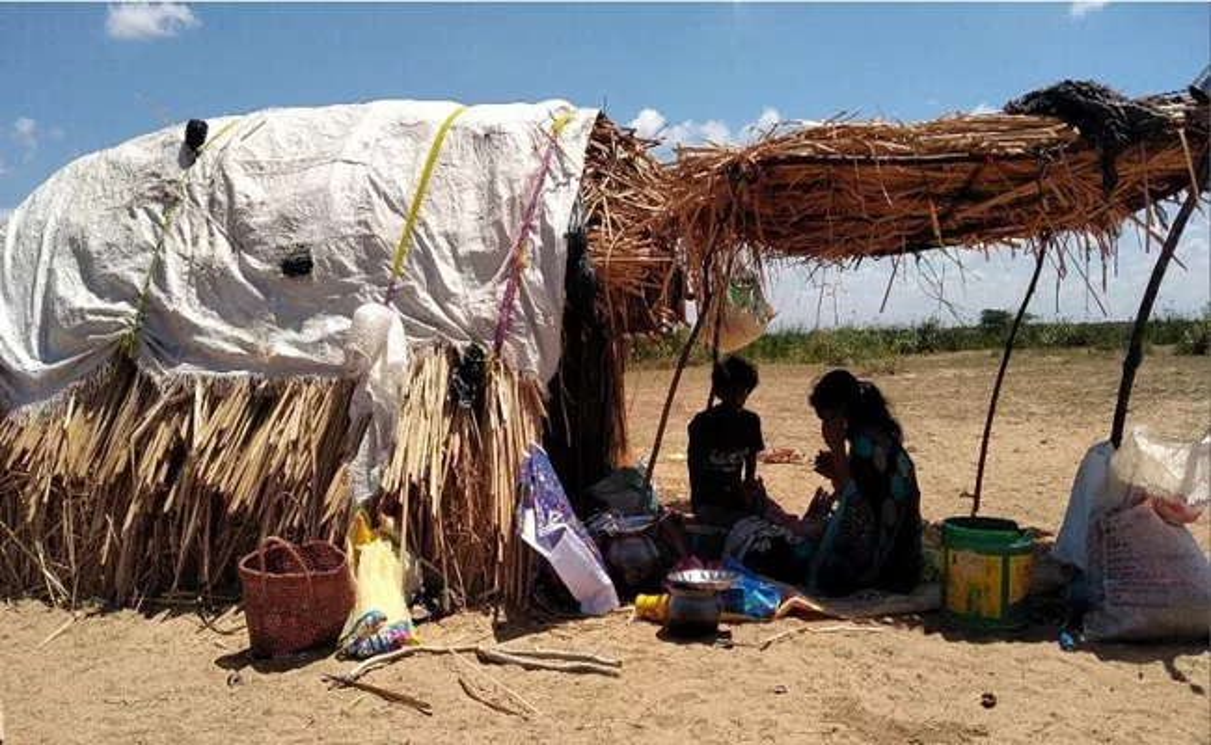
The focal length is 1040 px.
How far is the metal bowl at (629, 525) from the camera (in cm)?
492.2
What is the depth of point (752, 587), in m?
4.582
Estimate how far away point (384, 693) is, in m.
3.834
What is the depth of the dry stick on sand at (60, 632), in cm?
489.8
